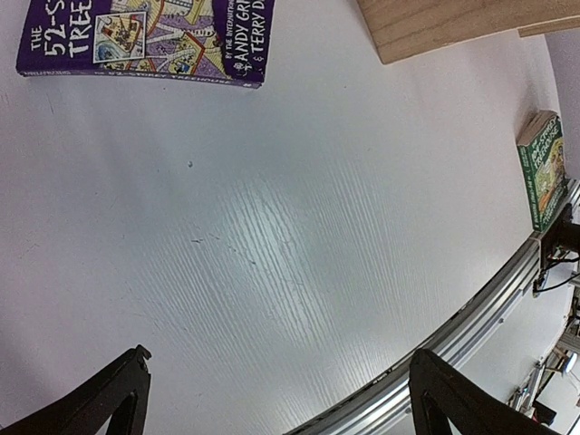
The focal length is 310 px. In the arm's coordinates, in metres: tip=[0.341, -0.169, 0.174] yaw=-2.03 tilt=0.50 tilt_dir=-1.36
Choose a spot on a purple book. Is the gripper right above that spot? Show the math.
Purple book: pixel (214, 41)
Where the gripper would land: (201, 249)
Error right in the picture ≈ 0.005 m
Error up in the picture ≈ 0.163 m
Picture right, in the arm's axes = (cos(yaw), sin(yaw)) = (cos(-2.03), sin(-2.03)) = (-0.443, -0.896)
Picture up, in the arm's axes = (-sin(yaw), cos(yaw)) = (0.896, -0.443)
Move = error right × picture right + error up × picture up = 0.005 × (-0.443, -0.896) + 0.163 × (0.896, -0.443) = (0.144, -0.077) m
Target = tip + move = (0.341, -0.169) + (0.144, -0.077) = (0.485, -0.246) m
Distance to move = √(0.144² + (-0.077)²) = 0.163 m
Lined up (within 0.02 m)? 0.163 ≥ 0.02, so no
